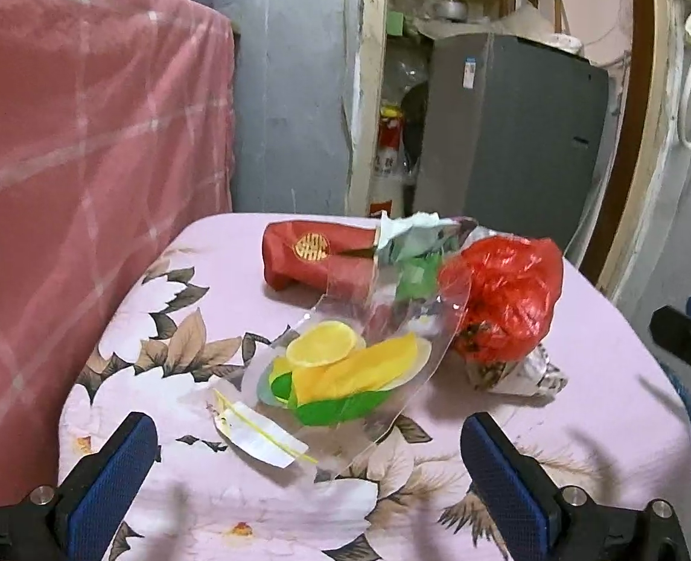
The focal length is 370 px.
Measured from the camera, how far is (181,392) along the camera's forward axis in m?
0.180

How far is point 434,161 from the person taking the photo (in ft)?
4.319

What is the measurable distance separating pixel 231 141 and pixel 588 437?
1.925ft

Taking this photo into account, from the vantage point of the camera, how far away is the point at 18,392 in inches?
5.16

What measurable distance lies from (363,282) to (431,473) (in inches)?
5.06

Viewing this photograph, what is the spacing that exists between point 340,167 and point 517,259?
1.790ft

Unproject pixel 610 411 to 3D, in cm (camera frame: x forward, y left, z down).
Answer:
(19.2, -18.3, 8.2)

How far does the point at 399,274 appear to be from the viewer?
0.243 meters

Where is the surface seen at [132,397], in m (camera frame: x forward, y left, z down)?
(0.170, 0.115, 0.062)

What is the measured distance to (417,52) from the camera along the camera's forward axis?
5.014 feet

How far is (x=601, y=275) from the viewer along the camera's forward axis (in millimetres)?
840

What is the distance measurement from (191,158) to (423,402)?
1.176ft

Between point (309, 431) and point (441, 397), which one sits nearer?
point (309, 431)

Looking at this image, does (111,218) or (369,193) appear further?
(369,193)

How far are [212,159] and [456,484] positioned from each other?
0.471m

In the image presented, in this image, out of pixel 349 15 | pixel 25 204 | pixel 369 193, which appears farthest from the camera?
pixel 369 193

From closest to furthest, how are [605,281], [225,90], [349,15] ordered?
[225,90] → [349,15] → [605,281]

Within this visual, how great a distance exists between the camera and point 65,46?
0.135 m

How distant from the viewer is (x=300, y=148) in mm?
644

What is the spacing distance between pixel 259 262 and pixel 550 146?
3.530ft

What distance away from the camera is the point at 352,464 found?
0.155m

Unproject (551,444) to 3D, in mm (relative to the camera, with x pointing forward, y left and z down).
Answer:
(169, -118, 87)
